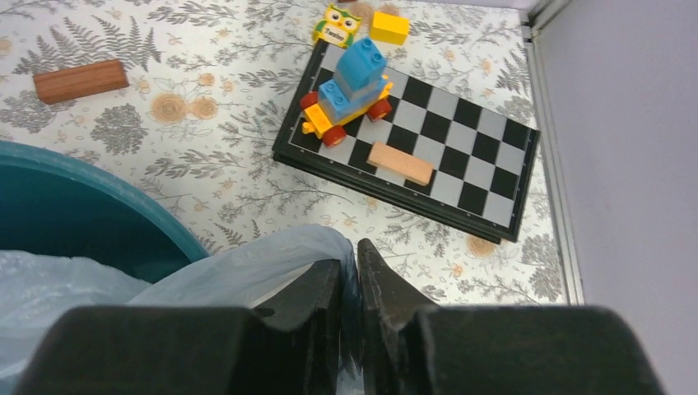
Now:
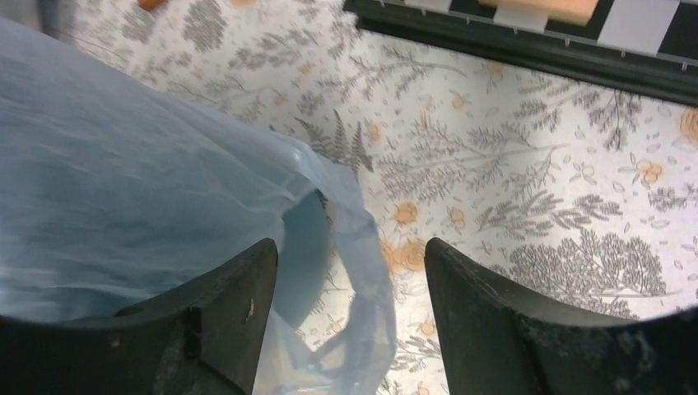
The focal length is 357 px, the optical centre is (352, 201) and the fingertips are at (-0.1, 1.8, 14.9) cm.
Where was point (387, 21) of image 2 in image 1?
[301, 161]
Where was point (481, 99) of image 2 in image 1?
[363, 221]
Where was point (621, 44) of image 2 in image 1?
[441, 199]
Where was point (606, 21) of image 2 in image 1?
[433, 186]
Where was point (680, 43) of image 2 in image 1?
[466, 203]
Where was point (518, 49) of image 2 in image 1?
[386, 192]
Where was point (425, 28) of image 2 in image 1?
[328, 170]
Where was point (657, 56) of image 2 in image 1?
[457, 208]
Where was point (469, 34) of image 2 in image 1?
[358, 179]
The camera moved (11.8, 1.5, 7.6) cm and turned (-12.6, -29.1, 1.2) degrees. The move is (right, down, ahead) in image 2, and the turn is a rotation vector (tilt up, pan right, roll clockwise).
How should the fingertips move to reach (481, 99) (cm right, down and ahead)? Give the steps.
Match in image 1: (363, 221)
Lens distortion: small
Corrected for the turn = (363, 221) rotated by (12.6, 29.1, -1.2) degrees = (567, 134)
Disparity in x = 567 - 481 = 86 px
Pixels from centre = 567 - 352 = 215 px
Depth = (focal length * move right - pixels from centre * move ahead) / disparity = (357 * 11.8 - 215 * 7.6) / 86 = (4212.6 - 1634) / 86 = 2578.6 / 86 = 30.0 cm
Right of the camera = (x - centre x) * depth / focal length = (481 - 352) * 30.0 / 357 = 10.8 cm
Down from the camera = (y - centre y) * depth / focal length = (99 - 201) * 30.0 / 357 = -8.6 cm
Offset = (right, down, depth) - fingertips = (10.8, -8.6, 30.0) - (-0.1, 1.8, 14.9) = (10.9, -10.4, 15.1) cm
Between the fingers? no
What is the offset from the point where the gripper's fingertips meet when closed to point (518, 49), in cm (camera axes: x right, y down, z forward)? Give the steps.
Match in image 1: (386, 192)
Lens distortion: small
Corrected for the turn = (386, 192) rotated by (12.6, 29.1, -1.2) degrees = (603, 96)
Disparity in x = 603 - 518 = 85 px
Pixels from centre = 603 - 352 = 251 px
Depth = (focal length * move right - pixels from centre * move ahead) / disparity = (357 * 11.8 - 251 * 7.6) / 85 = (4212.6 - 1907.6) / 85 = 2305 / 85 = 27.1 cm
Right of the camera: about 12.8 cm
Down from the camera: about -11.7 cm
Offset = (right, down, depth) - fingertips = (12.8, -11.7, 27.1) - (-0.1, 1.8, 14.9) = (12.9, -13.5, 12.2) cm
Between the fingers? no
